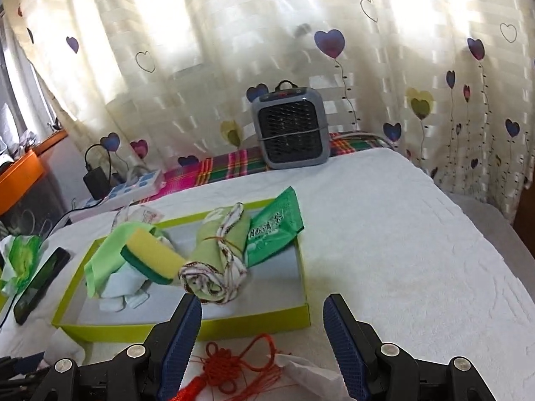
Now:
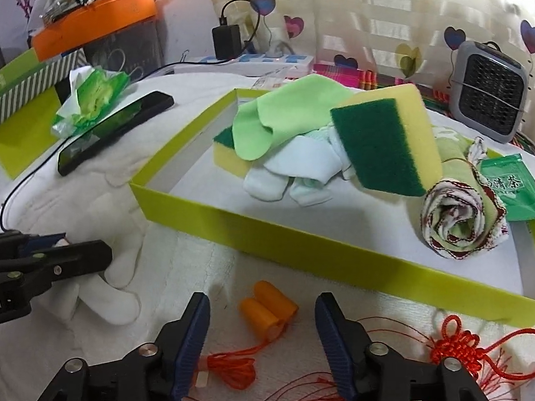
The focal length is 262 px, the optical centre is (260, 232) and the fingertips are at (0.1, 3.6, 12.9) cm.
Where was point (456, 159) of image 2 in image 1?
[204, 239]
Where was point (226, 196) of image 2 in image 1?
[100, 315]
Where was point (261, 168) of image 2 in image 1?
[102, 298]
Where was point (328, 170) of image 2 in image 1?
[131, 287]
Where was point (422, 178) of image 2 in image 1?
[163, 274]
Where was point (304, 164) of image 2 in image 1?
[118, 288]
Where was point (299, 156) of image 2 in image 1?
[115, 285]
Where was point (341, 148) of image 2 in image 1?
[135, 270]
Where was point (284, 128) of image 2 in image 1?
[102, 273]
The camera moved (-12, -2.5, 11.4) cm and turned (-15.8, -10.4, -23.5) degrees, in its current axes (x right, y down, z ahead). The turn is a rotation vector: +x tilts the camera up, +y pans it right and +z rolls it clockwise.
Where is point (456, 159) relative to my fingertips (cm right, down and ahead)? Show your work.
In image 1: (204, 239)
Lens distortion: too large to triangulate
Estimated depth ≈ 12.7 cm
Right of the camera ≈ 12.5 cm
Down from the camera ≈ -4.7 cm
Offset = (right, down, depth) − fingertips = (12.5, -4.7, 12.7) − (0.1, 3.6, 12.9) = (12.4, -8.3, -0.2) cm
Would closing now pinch that exact spot? no
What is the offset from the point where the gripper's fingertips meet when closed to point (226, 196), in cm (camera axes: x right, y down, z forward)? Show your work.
In image 1: (100, 315)
Lens distortion: too large to triangulate
Estimated depth ≈ 17.5 cm
Right of the camera = (x − centre x) × depth / focal length = (226 − 260) × 17.5 / 262 = -2.3 cm
Down from the camera = (y − centre y) × depth / focal length = (196 − 232) × 17.5 / 262 = -2.4 cm
Offset = (right, down, depth) − fingertips = (-2.3, -2.4, 17.5) − (0.1, 3.6, 12.9) = (-2.4, -6.0, 4.6) cm
Would closing now pinch that exact spot? no
